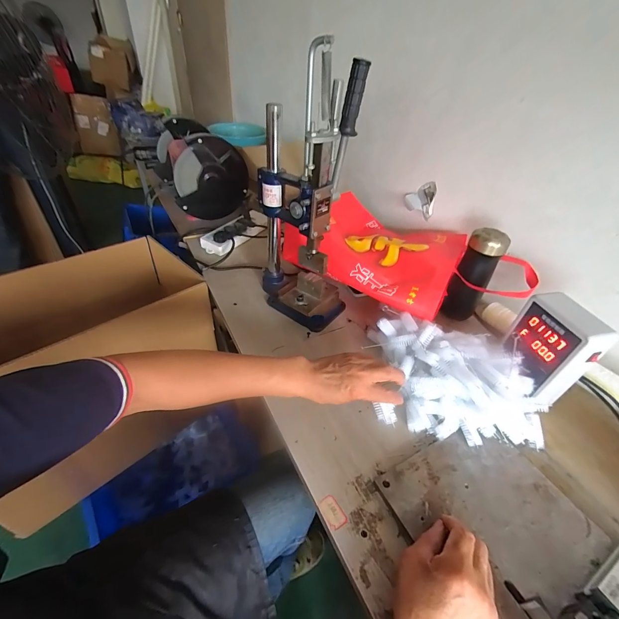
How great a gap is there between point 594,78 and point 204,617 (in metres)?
1.025

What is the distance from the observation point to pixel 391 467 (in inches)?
17.63

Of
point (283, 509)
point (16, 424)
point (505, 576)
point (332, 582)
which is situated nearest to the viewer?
point (16, 424)

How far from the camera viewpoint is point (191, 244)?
2.917 ft

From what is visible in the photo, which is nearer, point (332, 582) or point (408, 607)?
point (408, 607)

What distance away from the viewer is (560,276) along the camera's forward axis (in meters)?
0.646

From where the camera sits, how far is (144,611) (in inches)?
15.00

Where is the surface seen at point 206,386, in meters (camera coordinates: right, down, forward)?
(-0.139, 0.104, 0.420)

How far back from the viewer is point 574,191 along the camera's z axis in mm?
580

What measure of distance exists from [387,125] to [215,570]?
1.189m

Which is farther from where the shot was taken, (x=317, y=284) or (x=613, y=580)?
(x=317, y=284)

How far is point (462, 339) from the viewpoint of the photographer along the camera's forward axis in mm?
542

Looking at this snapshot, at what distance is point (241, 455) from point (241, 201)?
86.4cm

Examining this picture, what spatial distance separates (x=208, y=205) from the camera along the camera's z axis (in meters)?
0.980

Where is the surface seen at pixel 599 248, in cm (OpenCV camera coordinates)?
(53.6, -11.3, 57.4)

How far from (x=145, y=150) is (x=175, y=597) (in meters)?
1.609

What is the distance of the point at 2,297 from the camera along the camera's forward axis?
0.710 metres

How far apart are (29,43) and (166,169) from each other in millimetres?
503

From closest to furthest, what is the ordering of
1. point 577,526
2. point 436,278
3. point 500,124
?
point 577,526 < point 436,278 < point 500,124

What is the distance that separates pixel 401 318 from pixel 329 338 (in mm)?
152

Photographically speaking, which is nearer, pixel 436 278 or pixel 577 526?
pixel 577 526

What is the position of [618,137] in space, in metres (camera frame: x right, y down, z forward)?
(0.518, -0.289, 0.521)

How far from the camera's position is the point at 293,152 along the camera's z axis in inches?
47.48
